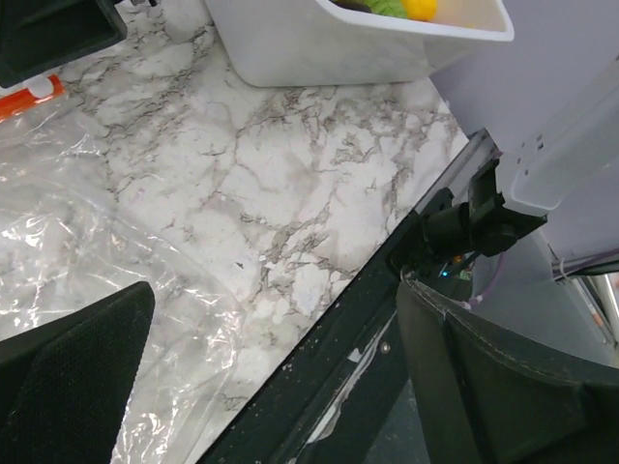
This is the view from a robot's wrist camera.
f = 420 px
depth from camera for the surface at column 515, row 116
[centimetres]
73.0
Check whether the distance from the camera to the surface at column 102, row 159 exceeds 60 cm. Reply YES or NO.
NO
From where the camera stands, is the surface at column 388, row 39 or the surface at column 519, row 424 closer?
surface at column 519, row 424
Give me the range from the camera to the surface at column 481, row 348. [centimetres]
8.9
From the surface at column 519, row 424, how far is the surface at column 481, row 348, in centimetres?
1.8
